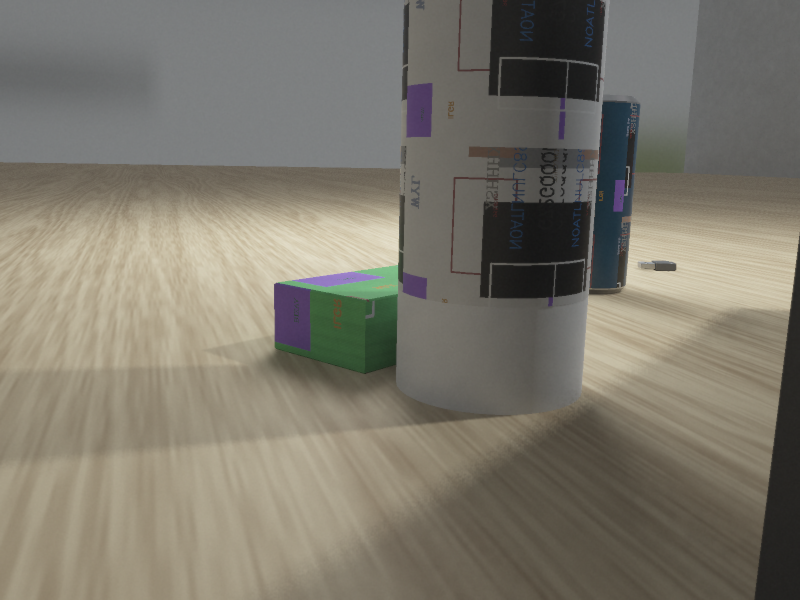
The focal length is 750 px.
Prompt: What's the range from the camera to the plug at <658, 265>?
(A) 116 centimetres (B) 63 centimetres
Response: (B) 63 centimetres

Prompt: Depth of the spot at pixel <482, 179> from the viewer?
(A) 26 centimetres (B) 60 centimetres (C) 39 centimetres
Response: (A) 26 centimetres

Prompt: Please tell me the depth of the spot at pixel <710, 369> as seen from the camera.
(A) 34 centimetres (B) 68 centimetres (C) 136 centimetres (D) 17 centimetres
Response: (A) 34 centimetres

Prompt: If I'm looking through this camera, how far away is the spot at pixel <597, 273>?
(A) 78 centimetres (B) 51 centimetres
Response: (B) 51 centimetres

